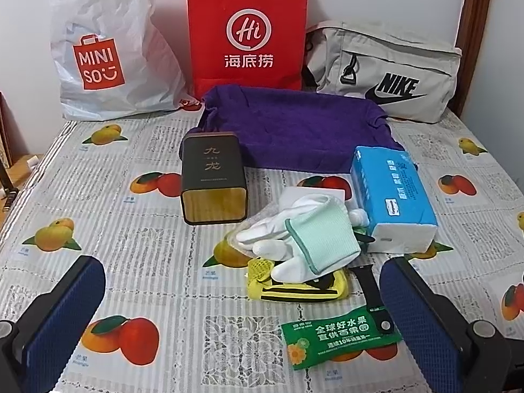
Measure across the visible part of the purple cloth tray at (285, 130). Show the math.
Actual size ≈ 34.6 cm
Opposite edges: (200, 121), (395, 141)
Size in the image = √((395 - 200)² + (141 - 121)²) = 196 px
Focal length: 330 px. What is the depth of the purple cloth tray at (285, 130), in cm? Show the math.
Depth = focal length · actual size / size in the image = 330 · 34.6 / 196 = 58.3 cm
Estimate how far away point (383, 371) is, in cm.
25.9
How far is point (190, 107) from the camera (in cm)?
65.8
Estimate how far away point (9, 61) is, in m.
0.666
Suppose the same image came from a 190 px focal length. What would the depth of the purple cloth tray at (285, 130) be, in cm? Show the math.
Depth = focal length · actual size / size in the image = 190 · 34.6 / 196 = 33.5 cm
